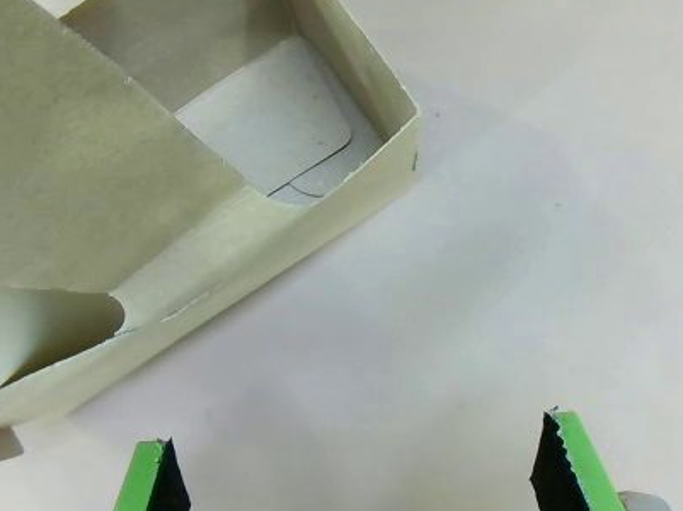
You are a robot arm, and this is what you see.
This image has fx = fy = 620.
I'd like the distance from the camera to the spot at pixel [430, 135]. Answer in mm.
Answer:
It's roughly 245mm from the lens.
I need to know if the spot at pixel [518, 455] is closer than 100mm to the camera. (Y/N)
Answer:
N
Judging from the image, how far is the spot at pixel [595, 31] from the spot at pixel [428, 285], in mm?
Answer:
That's roughly 134mm.
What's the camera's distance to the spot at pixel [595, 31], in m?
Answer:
Looks like 0.243m.
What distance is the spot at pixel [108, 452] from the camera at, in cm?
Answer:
The spot at pixel [108, 452] sits about 24.4cm away.
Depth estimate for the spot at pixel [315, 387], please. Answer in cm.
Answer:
The camera is 23.8cm from the spot at pixel [315, 387].
